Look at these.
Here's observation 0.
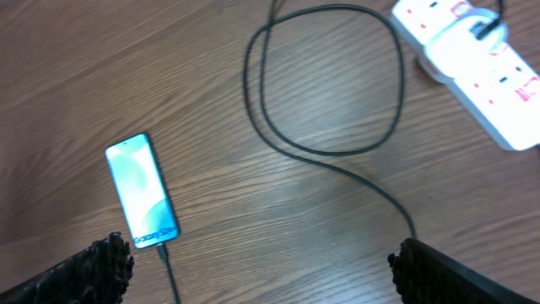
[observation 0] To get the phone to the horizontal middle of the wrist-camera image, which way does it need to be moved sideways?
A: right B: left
A
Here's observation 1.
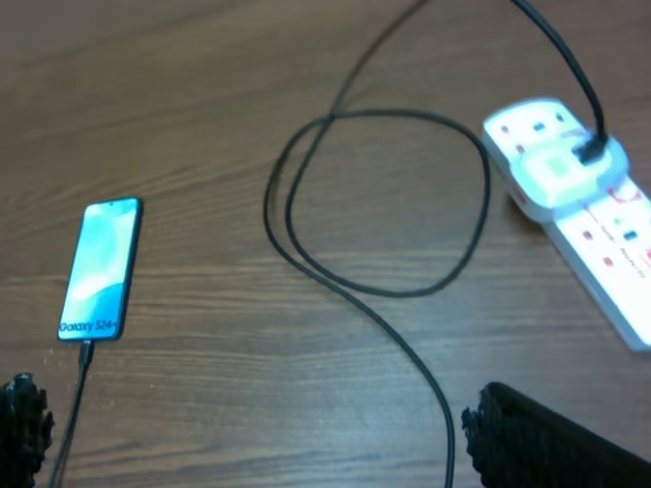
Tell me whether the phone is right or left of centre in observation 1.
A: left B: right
A
